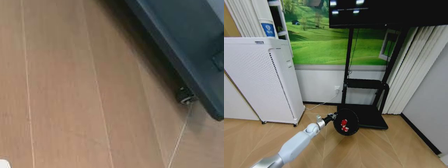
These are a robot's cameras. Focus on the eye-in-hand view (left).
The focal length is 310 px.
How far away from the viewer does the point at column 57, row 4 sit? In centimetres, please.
56.5 centimetres.
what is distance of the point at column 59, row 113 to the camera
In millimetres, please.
433 millimetres.
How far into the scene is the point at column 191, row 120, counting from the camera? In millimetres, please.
721 millimetres.
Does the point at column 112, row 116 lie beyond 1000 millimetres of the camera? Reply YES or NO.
NO.
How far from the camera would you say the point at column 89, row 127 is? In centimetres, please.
46.4 centimetres.
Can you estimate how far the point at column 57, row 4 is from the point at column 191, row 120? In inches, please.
15.4 inches.
